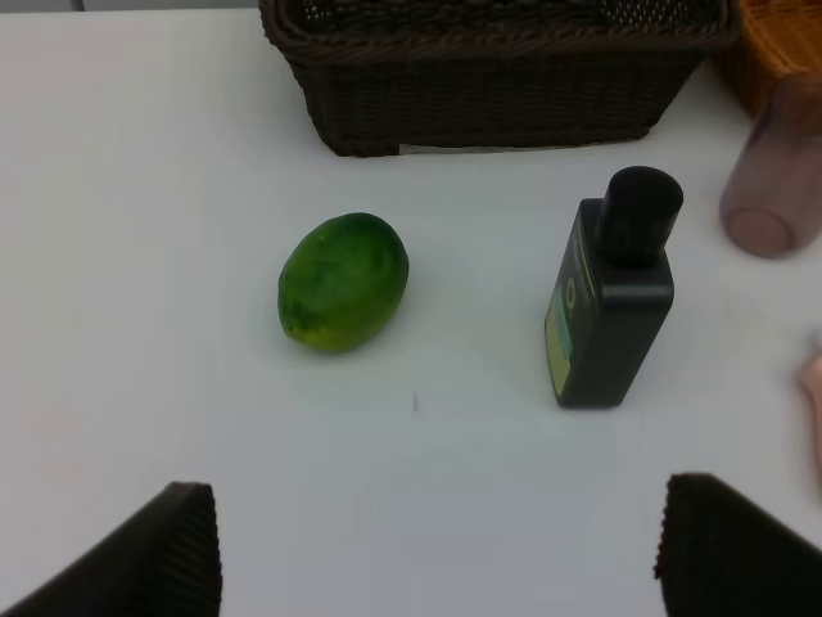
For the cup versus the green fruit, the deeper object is the cup.
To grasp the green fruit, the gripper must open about 6 centimetres.
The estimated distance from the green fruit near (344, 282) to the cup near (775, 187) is 26 centimetres.
